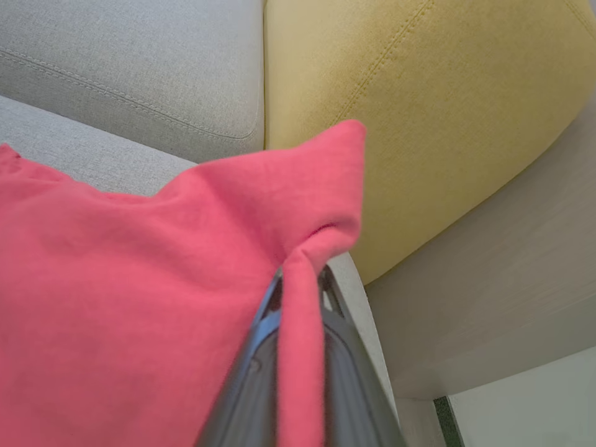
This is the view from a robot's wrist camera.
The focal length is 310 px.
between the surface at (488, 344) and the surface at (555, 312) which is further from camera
the surface at (488, 344)
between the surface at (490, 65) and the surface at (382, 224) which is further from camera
the surface at (382, 224)
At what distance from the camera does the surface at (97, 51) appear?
14.5 in
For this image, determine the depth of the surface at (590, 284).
12.9 in
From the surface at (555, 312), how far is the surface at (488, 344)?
3.9 in
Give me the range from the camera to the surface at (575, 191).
14.5 in
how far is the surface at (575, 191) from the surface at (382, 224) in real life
9.5 in
